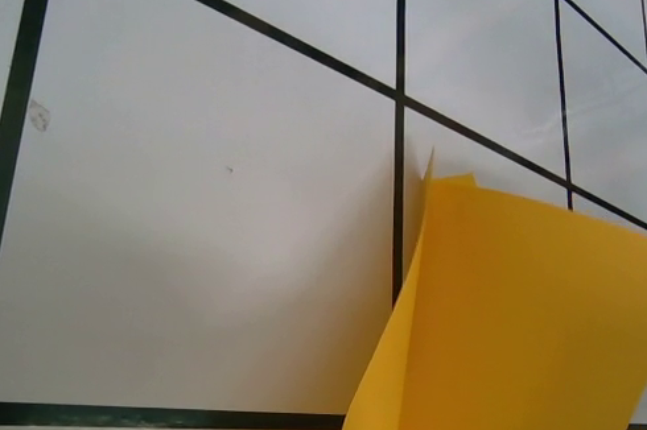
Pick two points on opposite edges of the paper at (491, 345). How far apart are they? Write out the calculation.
Real size ≈ 5.9 cm
Endpoints: (397, 303), (633, 408)
Size in the image = √((633 − 397)² + (408 − 303)²) = 258 px
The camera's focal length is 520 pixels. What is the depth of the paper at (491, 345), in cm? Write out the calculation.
Depth = focal length × real size / size in the image = 520 × 5.9 / 258 = 11.9 cm
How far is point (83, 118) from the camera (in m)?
0.105
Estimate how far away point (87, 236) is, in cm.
10.2
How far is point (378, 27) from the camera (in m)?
0.164
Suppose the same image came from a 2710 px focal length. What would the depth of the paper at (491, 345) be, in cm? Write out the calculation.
Depth = focal length × real size / size in the image = 2710 × 5.9 / 258 = 62.0 cm
